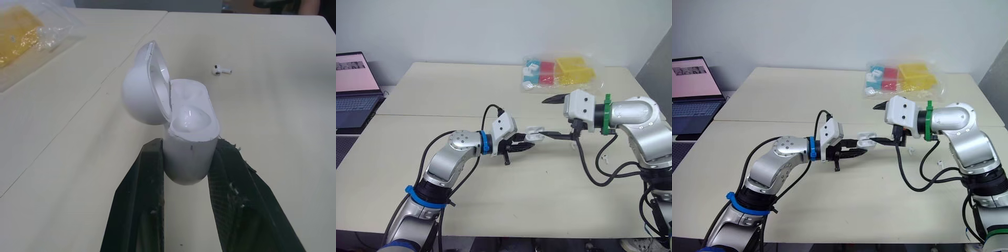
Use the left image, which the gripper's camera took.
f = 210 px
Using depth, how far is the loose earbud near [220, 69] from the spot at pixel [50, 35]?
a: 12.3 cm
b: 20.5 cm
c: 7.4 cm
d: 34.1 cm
d
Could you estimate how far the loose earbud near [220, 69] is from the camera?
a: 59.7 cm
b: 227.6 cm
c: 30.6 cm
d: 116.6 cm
c
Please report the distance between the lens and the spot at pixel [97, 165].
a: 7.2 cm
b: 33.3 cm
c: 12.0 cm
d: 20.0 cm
d
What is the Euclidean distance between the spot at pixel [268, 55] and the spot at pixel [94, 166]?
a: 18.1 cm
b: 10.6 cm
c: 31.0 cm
c
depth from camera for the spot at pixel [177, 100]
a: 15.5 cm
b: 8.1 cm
b
